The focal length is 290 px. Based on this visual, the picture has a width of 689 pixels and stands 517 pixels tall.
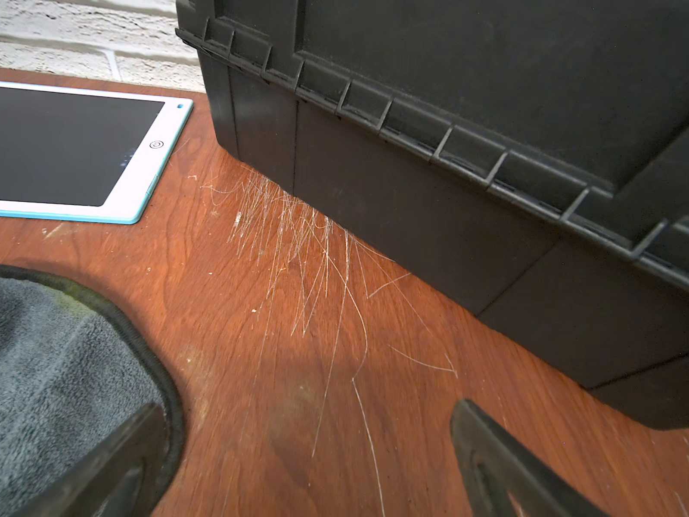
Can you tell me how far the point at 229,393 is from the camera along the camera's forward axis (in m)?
0.154

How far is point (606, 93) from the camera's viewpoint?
0.364 feet

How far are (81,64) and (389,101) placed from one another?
1.343 feet

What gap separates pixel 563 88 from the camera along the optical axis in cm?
11.6

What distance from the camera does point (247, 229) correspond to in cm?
22.1

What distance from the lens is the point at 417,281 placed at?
0.711ft

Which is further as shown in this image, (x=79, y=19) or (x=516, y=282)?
(x=79, y=19)

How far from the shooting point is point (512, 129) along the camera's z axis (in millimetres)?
130

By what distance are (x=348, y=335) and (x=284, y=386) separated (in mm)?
48

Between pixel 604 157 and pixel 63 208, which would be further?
pixel 63 208

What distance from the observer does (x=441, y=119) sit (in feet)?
0.457

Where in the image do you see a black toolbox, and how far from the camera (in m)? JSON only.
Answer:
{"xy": [492, 135], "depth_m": 0.134}

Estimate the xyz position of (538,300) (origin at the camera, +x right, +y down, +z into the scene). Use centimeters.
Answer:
(10.5, 2.2, 17.1)

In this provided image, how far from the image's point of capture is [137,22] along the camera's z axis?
297 mm

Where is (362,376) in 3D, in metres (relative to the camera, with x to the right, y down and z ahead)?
(0.009, 0.065, 0.173)

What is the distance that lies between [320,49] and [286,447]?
0.197m

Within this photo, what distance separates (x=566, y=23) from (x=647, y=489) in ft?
0.694

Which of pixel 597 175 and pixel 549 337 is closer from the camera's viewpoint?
pixel 597 175
